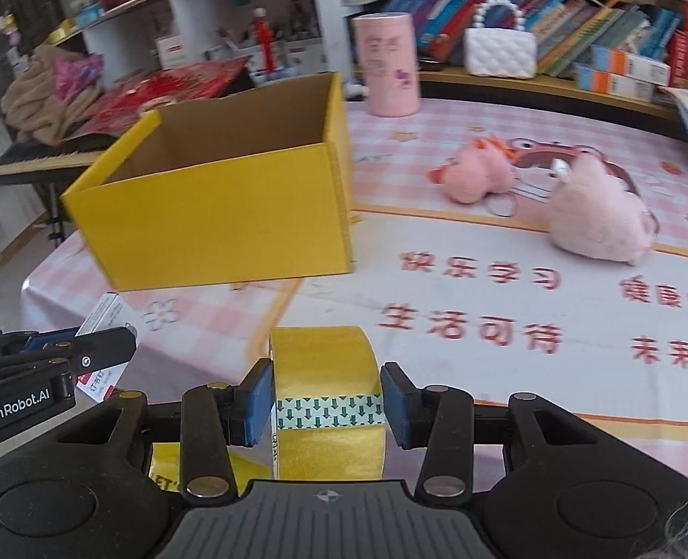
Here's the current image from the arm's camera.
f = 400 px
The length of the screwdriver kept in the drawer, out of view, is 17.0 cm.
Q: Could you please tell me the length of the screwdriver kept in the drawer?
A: The screwdriver is 17.0 cm long.
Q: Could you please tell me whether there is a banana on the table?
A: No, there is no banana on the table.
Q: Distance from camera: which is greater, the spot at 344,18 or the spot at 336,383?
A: the spot at 344,18
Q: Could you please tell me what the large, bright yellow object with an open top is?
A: A yellow box
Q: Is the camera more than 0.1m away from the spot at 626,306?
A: yes
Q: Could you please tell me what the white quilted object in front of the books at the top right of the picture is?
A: A white handbag
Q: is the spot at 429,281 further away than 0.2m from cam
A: yes
